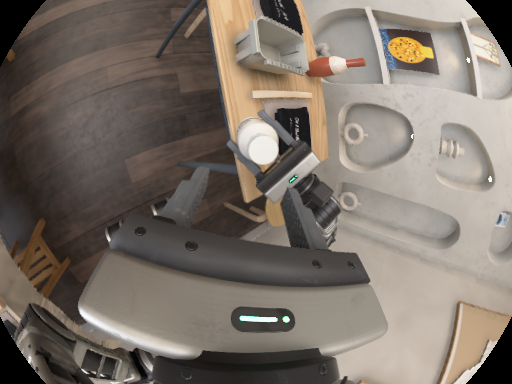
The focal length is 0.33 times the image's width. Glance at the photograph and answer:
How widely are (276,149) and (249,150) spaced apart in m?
0.036

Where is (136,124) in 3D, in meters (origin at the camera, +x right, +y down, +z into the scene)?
(-0.707, -0.399, 0.788)

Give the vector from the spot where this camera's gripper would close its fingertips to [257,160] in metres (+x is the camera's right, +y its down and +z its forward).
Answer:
(0.010, -0.037, 0.073)

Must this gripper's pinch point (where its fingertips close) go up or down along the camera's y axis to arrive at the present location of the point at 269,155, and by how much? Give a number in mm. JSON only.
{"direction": "up", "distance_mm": 44}

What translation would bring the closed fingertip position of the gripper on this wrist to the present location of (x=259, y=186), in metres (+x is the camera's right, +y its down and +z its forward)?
(0.014, -0.005, 0.135)

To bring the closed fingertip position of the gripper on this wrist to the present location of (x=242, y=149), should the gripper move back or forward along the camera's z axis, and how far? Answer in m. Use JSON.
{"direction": "forward", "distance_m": 0.101}

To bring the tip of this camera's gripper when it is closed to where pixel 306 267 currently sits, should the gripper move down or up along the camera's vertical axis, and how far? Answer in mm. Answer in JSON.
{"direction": "down", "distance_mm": 35}

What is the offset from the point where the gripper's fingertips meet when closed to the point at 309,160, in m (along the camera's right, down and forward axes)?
(0.096, -0.047, 0.116)

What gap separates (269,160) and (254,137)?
0.037 m

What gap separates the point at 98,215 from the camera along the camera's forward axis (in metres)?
0.728

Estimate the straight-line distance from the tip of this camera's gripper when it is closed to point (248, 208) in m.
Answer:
1.387

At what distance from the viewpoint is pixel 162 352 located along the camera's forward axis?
2.4 cm

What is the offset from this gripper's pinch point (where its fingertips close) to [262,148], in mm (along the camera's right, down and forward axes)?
(17, -52, 65)

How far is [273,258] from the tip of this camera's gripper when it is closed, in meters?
0.097

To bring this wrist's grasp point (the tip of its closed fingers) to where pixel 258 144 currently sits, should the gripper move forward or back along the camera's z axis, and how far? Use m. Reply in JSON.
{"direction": "forward", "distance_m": 0.062}

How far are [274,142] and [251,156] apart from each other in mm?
35

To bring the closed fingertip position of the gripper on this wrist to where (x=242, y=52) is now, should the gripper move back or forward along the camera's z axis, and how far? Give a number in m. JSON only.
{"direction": "forward", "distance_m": 0.165}

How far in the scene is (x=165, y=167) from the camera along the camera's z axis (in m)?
0.981

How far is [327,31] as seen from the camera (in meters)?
0.832

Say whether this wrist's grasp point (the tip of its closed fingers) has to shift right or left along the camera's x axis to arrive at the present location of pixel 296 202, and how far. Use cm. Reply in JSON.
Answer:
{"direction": "right", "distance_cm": 4.0}
